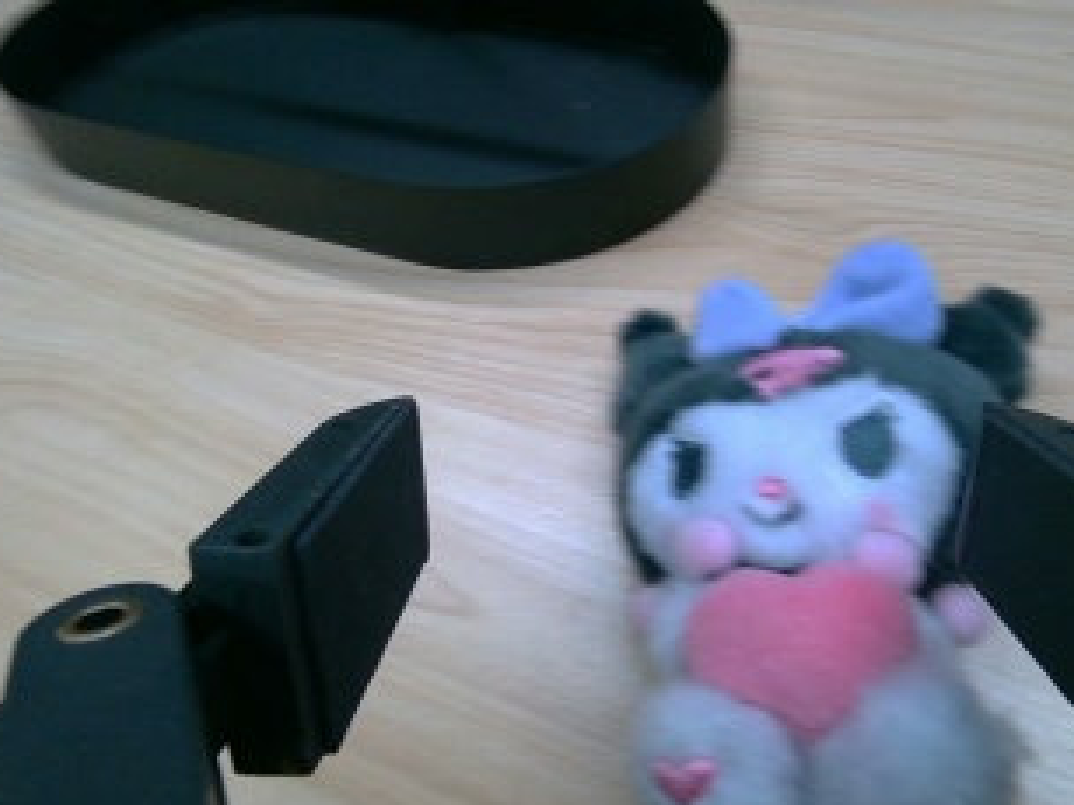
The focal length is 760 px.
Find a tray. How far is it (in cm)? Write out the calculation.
Location: (439, 131)
Edge pixels: (36, 134), (722, 134)
Apparent size = 722 - 36 = 686 px
Real size ≈ 24.0 cm
Distance from the camera = focal length * real size / apparent size = 760 * 24.0 / 686 = 26.6 cm
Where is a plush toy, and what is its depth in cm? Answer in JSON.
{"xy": [799, 418], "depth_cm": 12.7}
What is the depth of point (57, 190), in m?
0.278
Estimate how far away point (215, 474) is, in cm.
18.9
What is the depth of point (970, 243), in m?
0.228
